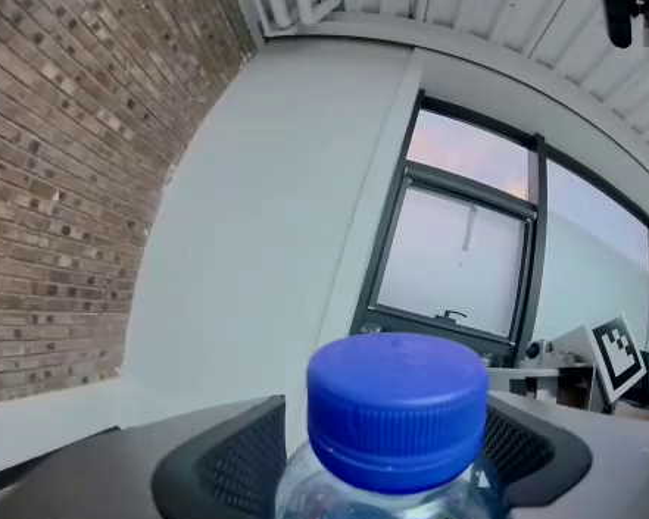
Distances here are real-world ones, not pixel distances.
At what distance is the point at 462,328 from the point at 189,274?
4.431ft

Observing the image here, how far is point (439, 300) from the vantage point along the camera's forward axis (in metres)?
1.030

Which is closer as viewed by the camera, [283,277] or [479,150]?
[283,277]

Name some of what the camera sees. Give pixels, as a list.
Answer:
- bottle (390,506)

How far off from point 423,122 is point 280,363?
170.7cm

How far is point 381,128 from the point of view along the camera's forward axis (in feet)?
3.253

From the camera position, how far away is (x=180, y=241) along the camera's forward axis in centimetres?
105.7

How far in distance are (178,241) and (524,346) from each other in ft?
6.051

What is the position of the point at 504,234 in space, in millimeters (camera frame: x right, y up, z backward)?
(1029, 182, -1035)

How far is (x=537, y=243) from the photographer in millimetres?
908

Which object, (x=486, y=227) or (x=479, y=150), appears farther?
(x=479, y=150)

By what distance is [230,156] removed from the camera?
111.6cm

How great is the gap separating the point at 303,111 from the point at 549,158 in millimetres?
1763

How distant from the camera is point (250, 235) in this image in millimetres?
976

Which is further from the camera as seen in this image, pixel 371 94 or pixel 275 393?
pixel 371 94

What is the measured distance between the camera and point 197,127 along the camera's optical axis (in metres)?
1.203

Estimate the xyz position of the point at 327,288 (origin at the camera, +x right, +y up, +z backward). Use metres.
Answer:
(0.009, -0.112, -0.851)

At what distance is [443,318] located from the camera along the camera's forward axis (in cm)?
99.1
